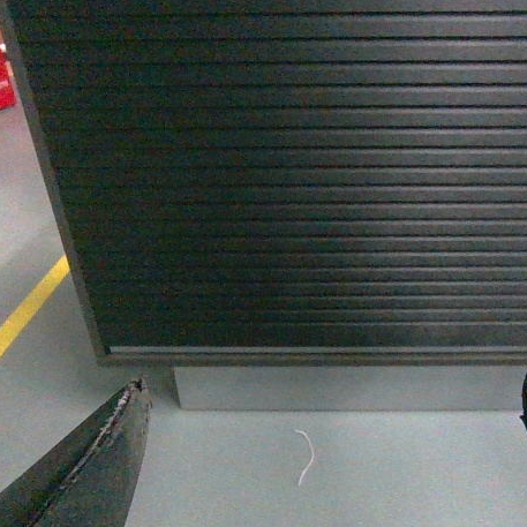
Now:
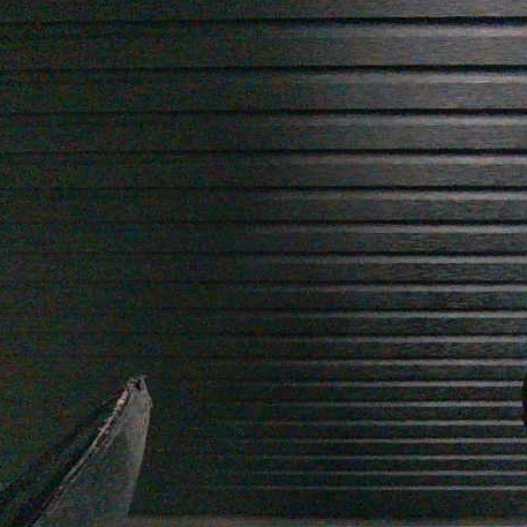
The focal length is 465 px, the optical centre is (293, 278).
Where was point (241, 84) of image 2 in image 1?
[272, 63]
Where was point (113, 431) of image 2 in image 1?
on the gripper
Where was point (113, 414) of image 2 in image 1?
on the gripper
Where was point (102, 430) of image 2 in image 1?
on the gripper
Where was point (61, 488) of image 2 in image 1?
on the gripper
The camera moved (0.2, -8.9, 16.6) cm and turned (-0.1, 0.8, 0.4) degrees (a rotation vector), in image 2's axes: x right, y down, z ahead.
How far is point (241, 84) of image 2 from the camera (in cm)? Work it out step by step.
Same point in image 1: (272, 63)
Lens distortion: small
Corrected for the turn = (272, 63) rotated by (0.1, -0.8, -0.4) degrees = (264, 62)
Shift in x = 264 - 241 = 23 px
Pixels from centre = 264 - 293 = -29 px
Depth = (focal length * move right - pixels from centre * move ahead) / shift = (465 * 0.2 - (-29) * 16.6) / 23 = (93 - (-481.4)) / 23 = 574.4 / 23 = 25.0 cm
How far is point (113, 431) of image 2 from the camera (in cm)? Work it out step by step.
Same point in image 1: it moves with the camera, so can't triangulate
Estimated depth: about 8.1 cm
